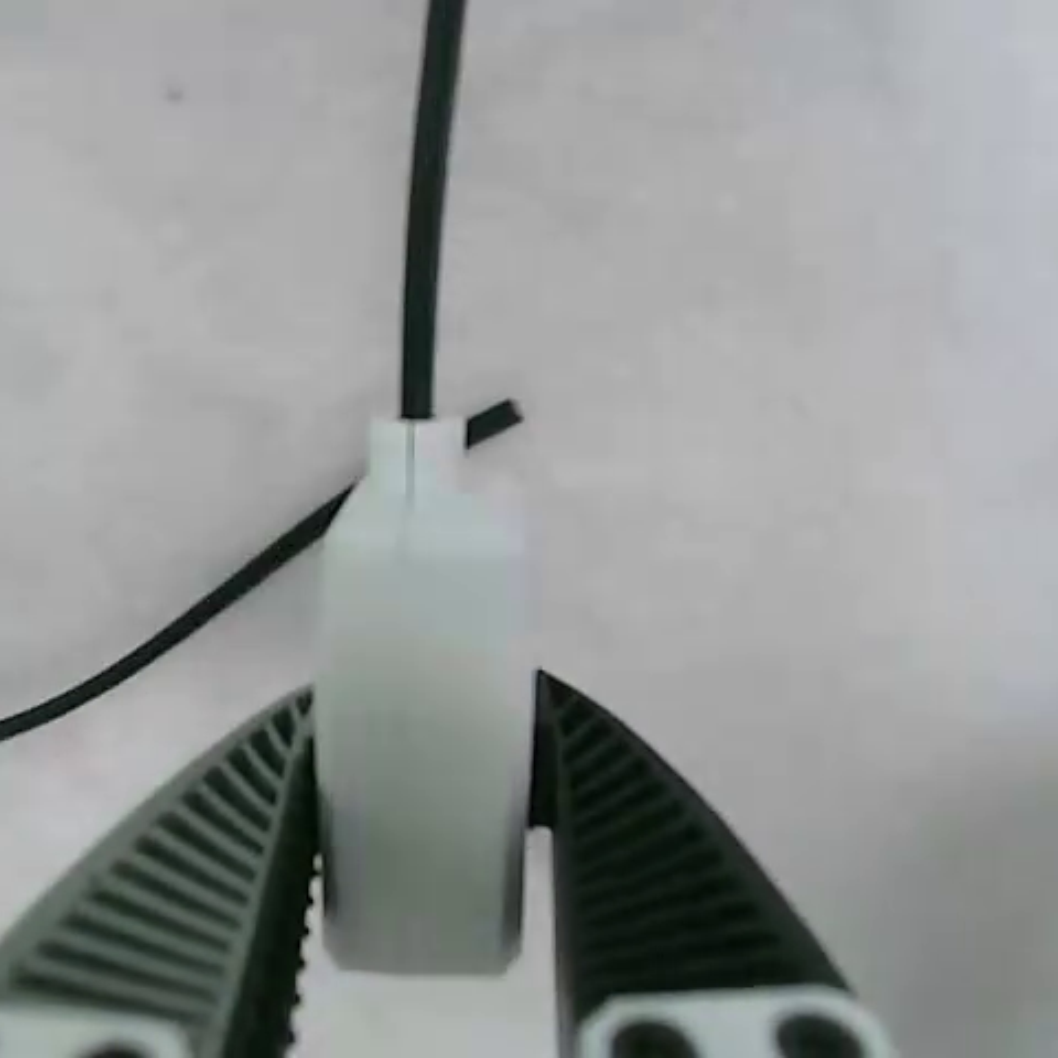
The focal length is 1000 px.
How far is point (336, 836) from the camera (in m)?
0.109
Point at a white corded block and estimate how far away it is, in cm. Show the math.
Pixel: (424, 688)
Opposite edges: (316, 697), (532, 697)
Span in pixels = 532 − 316 = 216 px
Actual span ≈ 2.3 cm
Distance from the camera = focal length × actual span ÷ span in pixels = 1000 × 2.3 ÷ 216 = 10.6 cm
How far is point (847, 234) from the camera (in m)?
0.115
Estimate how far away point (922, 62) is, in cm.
10.3
